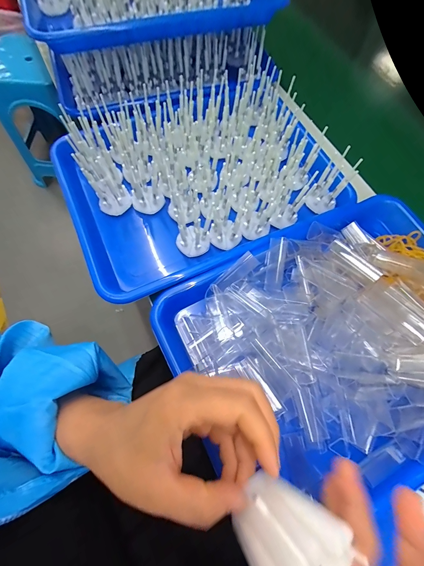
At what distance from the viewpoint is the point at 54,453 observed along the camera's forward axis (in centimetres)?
18.8

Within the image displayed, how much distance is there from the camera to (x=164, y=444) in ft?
0.498

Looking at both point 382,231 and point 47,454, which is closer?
point 47,454

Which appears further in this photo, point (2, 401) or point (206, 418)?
point (2, 401)

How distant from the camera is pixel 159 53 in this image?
36.8 cm

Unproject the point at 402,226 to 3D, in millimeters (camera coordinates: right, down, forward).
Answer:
(231, -69, 318)

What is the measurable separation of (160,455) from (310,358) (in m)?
0.155

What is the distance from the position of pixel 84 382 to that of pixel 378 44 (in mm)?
1711

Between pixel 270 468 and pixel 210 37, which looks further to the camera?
pixel 210 37

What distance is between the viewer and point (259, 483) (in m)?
0.163

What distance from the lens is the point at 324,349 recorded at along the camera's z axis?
247mm

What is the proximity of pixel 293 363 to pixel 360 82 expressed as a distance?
5.133ft

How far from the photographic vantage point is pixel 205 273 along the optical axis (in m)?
0.279

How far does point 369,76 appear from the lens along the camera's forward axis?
1.249 metres

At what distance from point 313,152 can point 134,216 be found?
236 millimetres

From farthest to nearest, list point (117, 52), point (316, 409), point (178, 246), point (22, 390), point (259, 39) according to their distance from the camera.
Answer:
point (259, 39) > point (117, 52) > point (178, 246) > point (316, 409) > point (22, 390)

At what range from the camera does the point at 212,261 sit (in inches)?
11.11

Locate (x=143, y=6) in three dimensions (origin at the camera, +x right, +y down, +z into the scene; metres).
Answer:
(-0.085, -0.343, 0.324)

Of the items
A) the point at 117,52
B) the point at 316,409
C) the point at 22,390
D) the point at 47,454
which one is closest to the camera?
the point at 47,454

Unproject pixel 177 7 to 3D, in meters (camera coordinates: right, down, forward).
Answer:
(-0.044, -0.348, 0.330)

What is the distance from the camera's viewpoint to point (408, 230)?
1.038 ft

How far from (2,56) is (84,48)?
1003mm

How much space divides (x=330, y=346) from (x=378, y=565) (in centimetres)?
14.2
